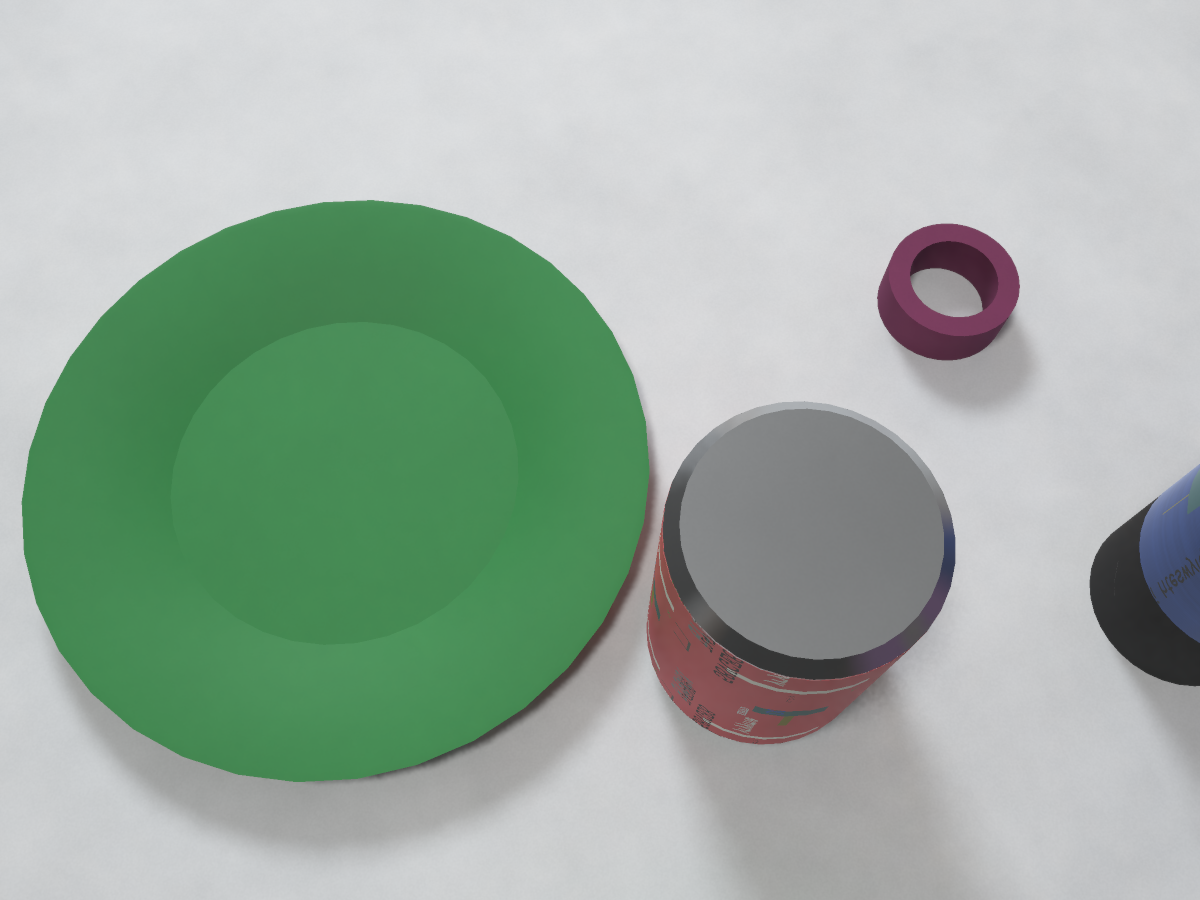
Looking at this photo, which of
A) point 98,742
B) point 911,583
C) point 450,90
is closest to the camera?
point 911,583

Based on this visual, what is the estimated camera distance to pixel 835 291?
444mm

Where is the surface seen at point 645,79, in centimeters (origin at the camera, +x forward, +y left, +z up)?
(48.2, -1.9, 15.3)

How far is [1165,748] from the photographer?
1.241ft

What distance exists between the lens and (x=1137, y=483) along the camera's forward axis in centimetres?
41.4

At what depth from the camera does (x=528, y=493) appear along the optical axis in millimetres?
406

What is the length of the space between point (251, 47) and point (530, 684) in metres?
0.298

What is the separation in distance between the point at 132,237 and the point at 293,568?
0.155m

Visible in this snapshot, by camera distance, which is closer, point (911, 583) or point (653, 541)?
point (911, 583)

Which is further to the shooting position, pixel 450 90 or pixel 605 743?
pixel 450 90

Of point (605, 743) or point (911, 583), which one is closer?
point (911, 583)

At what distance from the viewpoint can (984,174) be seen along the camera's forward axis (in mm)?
465

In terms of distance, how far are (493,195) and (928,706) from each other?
0.250 meters

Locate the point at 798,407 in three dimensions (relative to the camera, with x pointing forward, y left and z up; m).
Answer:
(0.305, -0.052, 0.011)

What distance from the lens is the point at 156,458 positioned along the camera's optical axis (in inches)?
16.13

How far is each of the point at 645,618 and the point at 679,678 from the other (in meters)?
0.050

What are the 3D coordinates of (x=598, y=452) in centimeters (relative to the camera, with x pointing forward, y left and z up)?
(40.4, 0.1, -0.1)

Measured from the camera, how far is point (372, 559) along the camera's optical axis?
39.8 cm

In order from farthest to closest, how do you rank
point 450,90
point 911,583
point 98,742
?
point 450,90, point 98,742, point 911,583

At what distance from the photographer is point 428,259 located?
1.425ft

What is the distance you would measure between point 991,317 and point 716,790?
7.59 inches

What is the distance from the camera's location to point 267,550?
399mm

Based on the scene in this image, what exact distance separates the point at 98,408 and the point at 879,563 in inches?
10.92
